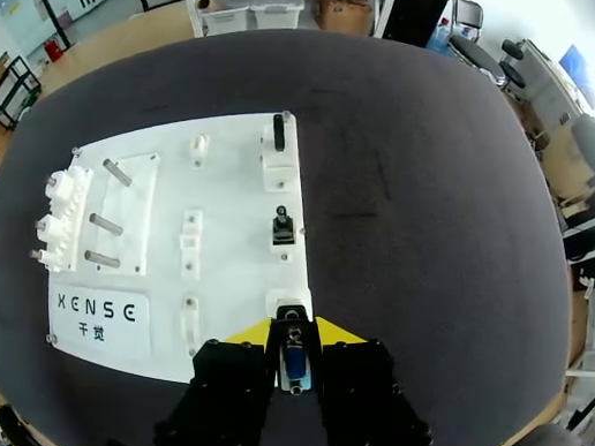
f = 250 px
> Please tell me the depth of the slim blue-faced connector at (293, 363) as seen from the camera.
92 millimetres
> Estimate how far from the lens the spot at pixel (417, 307) is.
191 millimetres
> How do the spot at pixel (235, 315) and the spot at pixel (325, 176) compare, which is closer to the camera?
the spot at pixel (235, 315)
